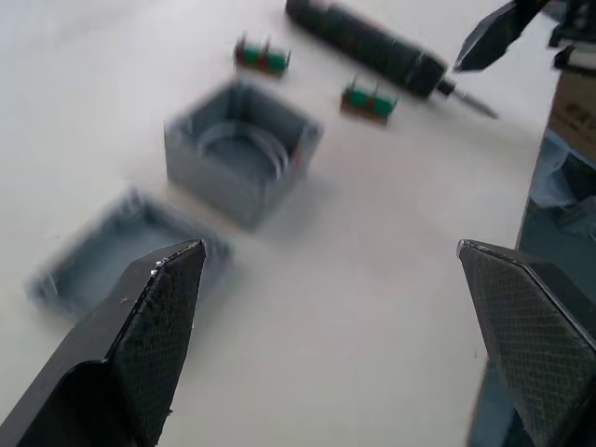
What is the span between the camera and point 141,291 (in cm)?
6.7

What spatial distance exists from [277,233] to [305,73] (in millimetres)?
181

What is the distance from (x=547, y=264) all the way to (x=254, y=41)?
0.345 metres

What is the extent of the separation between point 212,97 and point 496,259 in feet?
0.664

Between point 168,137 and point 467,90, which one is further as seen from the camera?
point 467,90

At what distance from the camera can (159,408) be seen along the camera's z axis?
69mm

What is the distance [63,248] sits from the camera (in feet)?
0.653

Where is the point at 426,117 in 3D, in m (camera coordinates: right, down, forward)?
(0.126, -0.102, 0.356)

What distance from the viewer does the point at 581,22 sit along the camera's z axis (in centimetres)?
22.9

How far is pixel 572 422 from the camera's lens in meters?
0.061

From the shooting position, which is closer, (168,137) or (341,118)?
(168,137)

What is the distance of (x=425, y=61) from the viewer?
340 millimetres

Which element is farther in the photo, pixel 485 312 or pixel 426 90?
pixel 426 90

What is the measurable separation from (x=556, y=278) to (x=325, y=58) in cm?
34.4

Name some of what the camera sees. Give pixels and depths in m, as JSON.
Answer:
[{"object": "lid", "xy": [106, 262], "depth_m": 0.198}, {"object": "box", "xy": [239, 152], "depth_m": 0.263}, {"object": "screwdriver", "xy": [373, 46], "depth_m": 0.347}]

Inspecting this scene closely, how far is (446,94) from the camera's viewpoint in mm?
356

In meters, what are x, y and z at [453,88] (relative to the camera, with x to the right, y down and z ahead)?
(0.151, -0.131, 0.353)

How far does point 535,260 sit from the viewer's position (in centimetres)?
7.8
